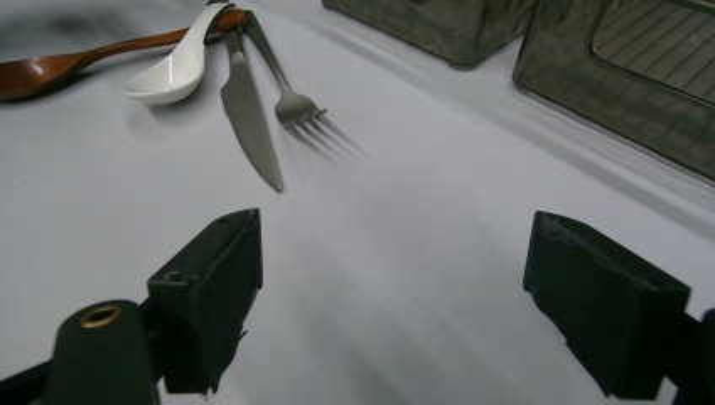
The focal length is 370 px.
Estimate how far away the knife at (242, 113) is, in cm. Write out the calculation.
Actual size: about 1.9 cm
Endpoints: (229, 118), (261, 108)
Size in the image = sqrt((261 - 229)^2 + (118 - 108)^2) = 34 px
Depth = focal length * actual size / size in the image = 370 * 1.9 / 34 = 20.7 cm
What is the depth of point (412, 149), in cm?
18.7
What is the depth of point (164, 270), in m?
0.065
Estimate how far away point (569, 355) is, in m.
0.121
